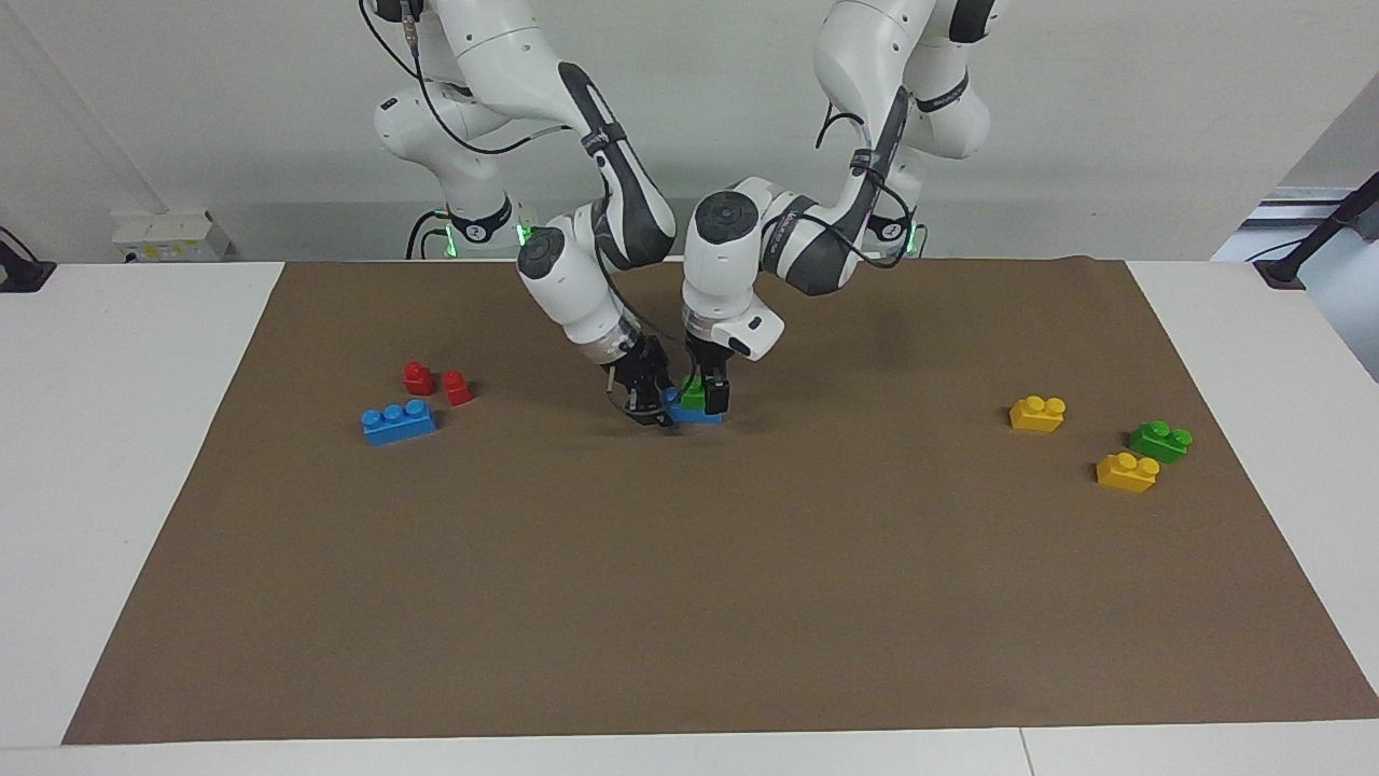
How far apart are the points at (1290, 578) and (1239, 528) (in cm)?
8.0
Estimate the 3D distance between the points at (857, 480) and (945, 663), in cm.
26.8
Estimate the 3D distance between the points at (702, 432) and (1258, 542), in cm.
80.9
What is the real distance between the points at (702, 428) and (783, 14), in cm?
104.0
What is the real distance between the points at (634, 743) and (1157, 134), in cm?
202.4
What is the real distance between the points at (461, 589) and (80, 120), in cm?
165.3
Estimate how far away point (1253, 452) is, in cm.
102.7
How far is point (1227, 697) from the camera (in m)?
0.82
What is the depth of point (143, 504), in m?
0.93
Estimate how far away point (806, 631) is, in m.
0.86
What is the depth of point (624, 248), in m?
0.83
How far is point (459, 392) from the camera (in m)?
1.04
